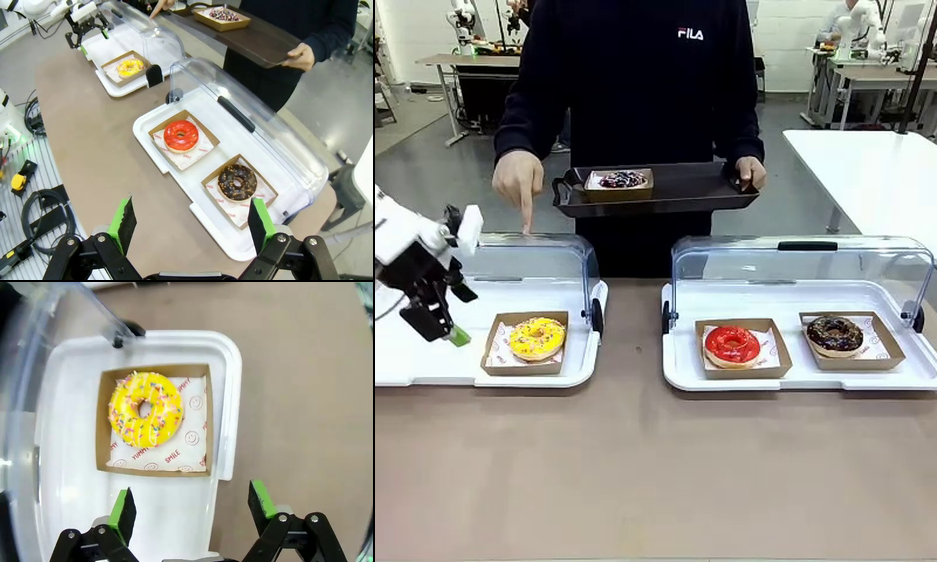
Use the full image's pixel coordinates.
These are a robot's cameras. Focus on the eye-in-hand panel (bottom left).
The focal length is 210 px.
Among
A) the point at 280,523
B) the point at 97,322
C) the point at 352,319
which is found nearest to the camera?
the point at 280,523

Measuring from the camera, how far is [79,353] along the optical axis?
0.984 feet

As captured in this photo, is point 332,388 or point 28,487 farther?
point 28,487

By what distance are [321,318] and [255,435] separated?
8.61 inches

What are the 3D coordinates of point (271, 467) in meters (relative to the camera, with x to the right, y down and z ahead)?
(0.108, 0.053, 0.248)

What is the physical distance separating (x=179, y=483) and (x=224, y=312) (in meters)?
0.25

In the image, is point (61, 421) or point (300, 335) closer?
point (300, 335)

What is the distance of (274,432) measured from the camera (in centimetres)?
25.1

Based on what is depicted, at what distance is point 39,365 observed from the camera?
26.7cm

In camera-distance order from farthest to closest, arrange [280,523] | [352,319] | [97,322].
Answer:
[352,319] > [97,322] > [280,523]

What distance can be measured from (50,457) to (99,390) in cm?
15.4

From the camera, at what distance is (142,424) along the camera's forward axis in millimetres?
240

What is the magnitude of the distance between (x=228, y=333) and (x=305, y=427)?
16.5 centimetres

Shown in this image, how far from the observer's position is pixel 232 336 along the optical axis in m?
0.27

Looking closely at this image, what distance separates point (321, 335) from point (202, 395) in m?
0.21

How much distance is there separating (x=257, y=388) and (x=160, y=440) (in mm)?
139

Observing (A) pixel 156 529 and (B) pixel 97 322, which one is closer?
(B) pixel 97 322

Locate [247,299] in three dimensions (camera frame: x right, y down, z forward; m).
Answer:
(0.093, -0.189, 0.272)

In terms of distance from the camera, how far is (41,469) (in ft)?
0.94

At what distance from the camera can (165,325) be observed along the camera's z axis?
28.7 centimetres

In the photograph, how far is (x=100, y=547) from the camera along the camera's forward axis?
0.08 meters

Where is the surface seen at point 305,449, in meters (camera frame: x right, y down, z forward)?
(0.155, 0.031, 0.243)

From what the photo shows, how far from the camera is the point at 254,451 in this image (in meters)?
0.25
